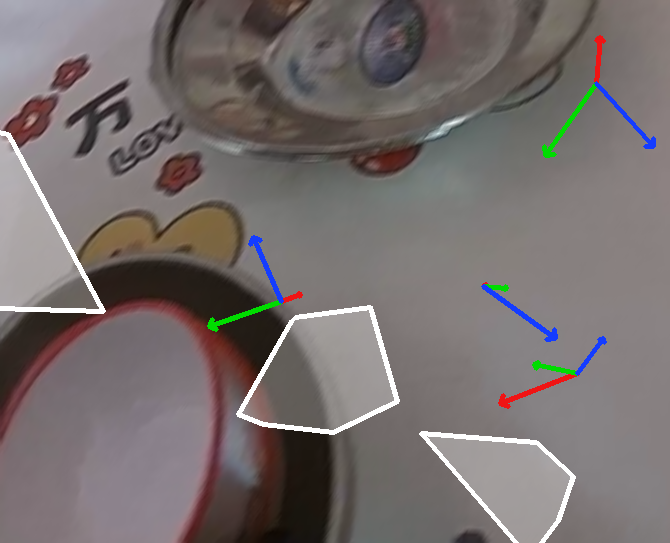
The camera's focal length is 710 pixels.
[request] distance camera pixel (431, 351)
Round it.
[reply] 8 inches
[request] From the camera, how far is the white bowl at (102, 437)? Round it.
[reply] 6 inches
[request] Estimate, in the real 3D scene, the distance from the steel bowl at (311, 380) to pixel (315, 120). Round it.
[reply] 4 inches
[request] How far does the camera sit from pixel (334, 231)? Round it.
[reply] 10 inches
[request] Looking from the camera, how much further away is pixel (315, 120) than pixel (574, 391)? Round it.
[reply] 2 inches
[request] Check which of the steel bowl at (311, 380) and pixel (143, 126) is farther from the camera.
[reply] pixel (143, 126)
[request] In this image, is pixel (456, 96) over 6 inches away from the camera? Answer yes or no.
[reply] yes
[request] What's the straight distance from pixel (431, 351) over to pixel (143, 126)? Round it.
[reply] 6 inches
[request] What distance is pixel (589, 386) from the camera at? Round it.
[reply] 8 inches
